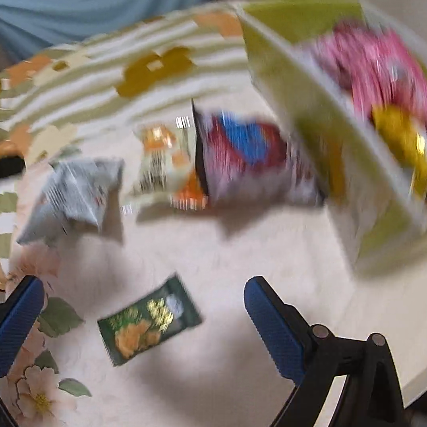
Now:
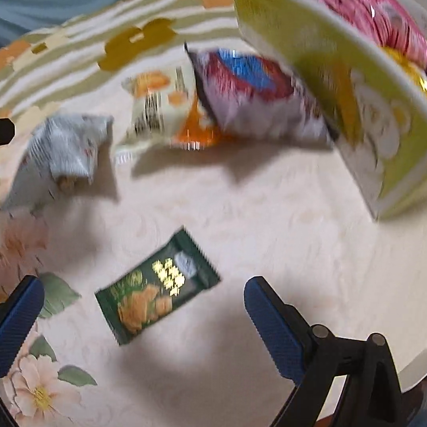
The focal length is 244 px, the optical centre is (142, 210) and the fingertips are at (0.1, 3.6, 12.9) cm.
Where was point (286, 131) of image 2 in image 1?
[277, 194]
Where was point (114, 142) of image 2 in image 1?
[123, 189]
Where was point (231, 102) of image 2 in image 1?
[224, 177]
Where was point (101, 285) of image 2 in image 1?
[103, 314]
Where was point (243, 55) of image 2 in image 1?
[244, 122]
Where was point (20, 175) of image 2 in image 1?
[37, 214]
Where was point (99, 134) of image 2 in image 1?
[111, 181]
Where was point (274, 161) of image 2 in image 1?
[264, 218]
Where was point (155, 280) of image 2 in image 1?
[148, 316]
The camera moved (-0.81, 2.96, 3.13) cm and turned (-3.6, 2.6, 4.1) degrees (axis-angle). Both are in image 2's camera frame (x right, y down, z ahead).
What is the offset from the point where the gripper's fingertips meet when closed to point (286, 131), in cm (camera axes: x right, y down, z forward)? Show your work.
In image 1: (277, 194)
Lens distortion: too large to triangulate
Estimated depth: about 16.5 cm
Right of the camera: about 11.7 cm
Down from the camera: about -6.4 cm
From the fingertips = (right, down, depth) - fingertips = (11.7, -6.4, 16.5) - (0.1, 3.6, 12.9) = (11.6, -10.0, 3.6) cm
Would the fingertips close on that exact spot? no
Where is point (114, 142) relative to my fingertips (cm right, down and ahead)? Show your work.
In image 1: (123, 189)
Lens distortion: small
Corrected for the turn = (123, 189) rotated by (3.6, -2.6, -4.1) degrees = (110, 175)
Shift in y = 175 - 142 = 33 px
Pixels from centre = 175 - 210 = -35 px
Depth = (focal length * move down - pixels from centre * move ahead) / shift = (244 * 2.96 - (-35) * 3.13) / 33 = (722.24 - (-109.55)) / 33 = 831.79 / 33 = 25.2 cm
Right of the camera: about -3.0 cm
Down from the camera: about -7.3 cm
From the fingertips = (right, down, depth) - fingertips = (-3.0, -7.3, 25.2) - (0.1, 3.6, 12.9) = (-3.1, -10.9, 12.3) cm
Would the fingertips close on that exact spot? no
